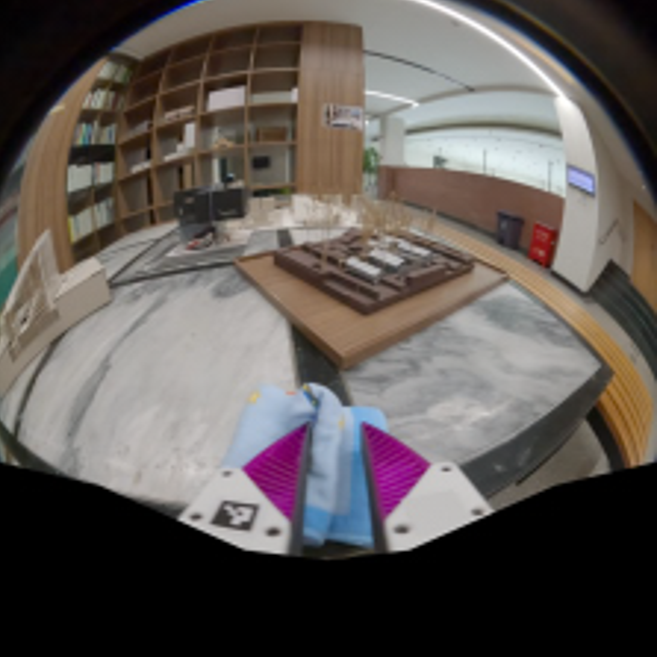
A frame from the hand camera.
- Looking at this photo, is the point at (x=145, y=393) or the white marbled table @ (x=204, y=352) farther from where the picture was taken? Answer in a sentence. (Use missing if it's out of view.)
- I think the white marbled table @ (x=204, y=352).
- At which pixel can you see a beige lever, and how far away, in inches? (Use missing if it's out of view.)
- missing
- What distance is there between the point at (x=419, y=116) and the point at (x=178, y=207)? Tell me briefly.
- approx 293.0 inches
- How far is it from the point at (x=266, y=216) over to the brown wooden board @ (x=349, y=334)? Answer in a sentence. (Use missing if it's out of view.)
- It comes to 37.9 inches.
